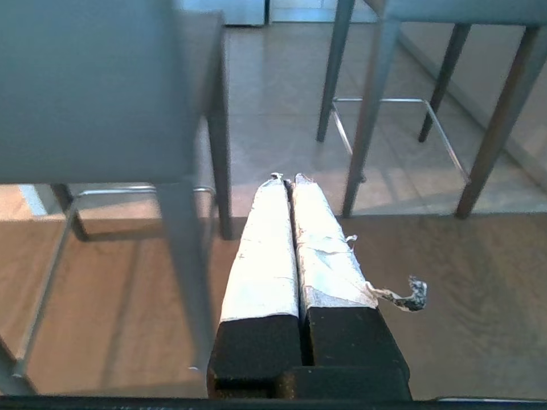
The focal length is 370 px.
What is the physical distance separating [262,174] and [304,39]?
4.318ft

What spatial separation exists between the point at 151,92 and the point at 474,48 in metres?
1.548

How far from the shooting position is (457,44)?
1.157m

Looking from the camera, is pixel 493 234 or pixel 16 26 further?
pixel 493 234

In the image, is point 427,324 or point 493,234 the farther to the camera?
point 493,234

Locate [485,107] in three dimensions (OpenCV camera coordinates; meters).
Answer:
(0.779, -0.358, 1.398)

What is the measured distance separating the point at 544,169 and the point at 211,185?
3.276 feet

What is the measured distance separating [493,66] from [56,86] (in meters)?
1.496

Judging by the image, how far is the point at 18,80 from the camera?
0.253 meters

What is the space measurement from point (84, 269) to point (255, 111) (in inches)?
36.28

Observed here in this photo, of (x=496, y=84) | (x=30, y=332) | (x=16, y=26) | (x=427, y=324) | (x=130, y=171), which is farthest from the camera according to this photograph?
(x=496, y=84)

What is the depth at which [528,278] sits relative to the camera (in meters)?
0.943

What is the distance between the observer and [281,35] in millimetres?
2206

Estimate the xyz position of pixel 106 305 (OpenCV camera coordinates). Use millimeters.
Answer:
(-382, 229, 816)

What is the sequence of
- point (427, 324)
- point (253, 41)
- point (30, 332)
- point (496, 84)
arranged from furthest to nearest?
1. point (253, 41)
2. point (496, 84)
3. point (427, 324)
4. point (30, 332)

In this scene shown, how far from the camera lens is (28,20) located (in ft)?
0.745

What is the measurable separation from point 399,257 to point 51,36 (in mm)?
912

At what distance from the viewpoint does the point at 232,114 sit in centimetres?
149.2

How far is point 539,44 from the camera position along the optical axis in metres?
0.790

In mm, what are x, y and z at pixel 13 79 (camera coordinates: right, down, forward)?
(-185, -90, 252)

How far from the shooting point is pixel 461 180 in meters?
1.234

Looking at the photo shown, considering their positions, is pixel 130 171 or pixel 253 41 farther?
pixel 253 41

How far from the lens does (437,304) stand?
876 mm
